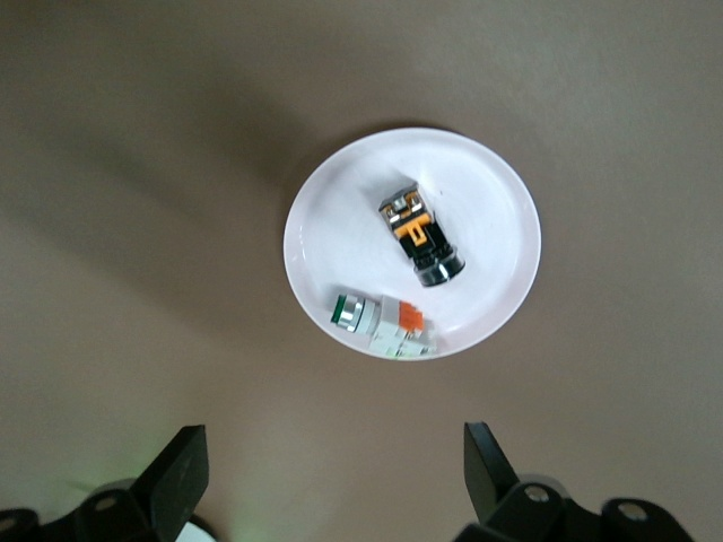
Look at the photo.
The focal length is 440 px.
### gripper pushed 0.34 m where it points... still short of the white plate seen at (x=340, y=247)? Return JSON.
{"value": false}

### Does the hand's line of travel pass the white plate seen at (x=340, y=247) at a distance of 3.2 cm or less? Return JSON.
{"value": false}

